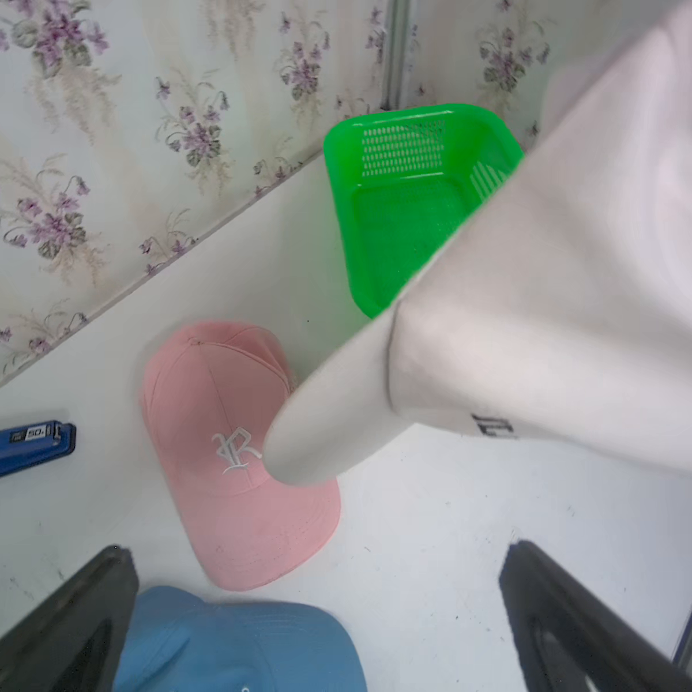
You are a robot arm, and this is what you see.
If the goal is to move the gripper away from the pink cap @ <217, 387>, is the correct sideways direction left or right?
Right.

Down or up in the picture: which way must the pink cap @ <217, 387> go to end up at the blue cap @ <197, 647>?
Down.

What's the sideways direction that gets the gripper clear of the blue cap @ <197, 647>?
Right.

